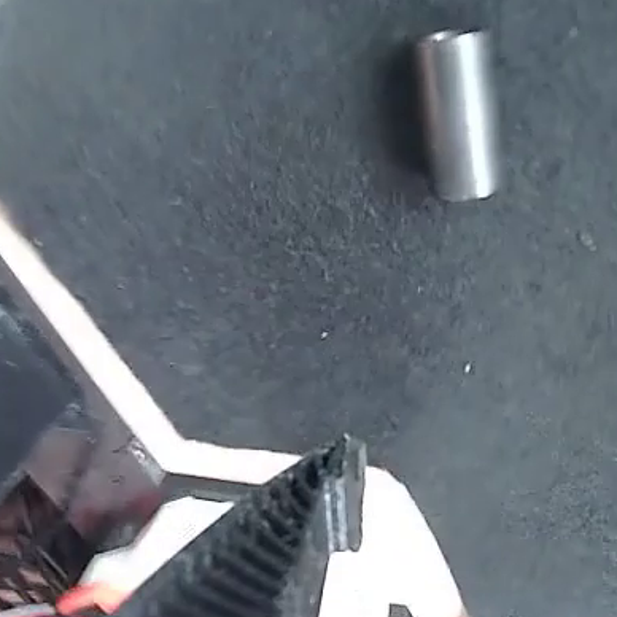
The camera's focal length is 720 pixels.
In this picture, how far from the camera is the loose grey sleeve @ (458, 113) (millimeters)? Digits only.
167

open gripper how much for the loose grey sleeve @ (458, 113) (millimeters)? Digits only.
18

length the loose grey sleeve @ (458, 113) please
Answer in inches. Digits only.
1.5

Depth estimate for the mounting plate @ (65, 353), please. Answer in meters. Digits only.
0.208

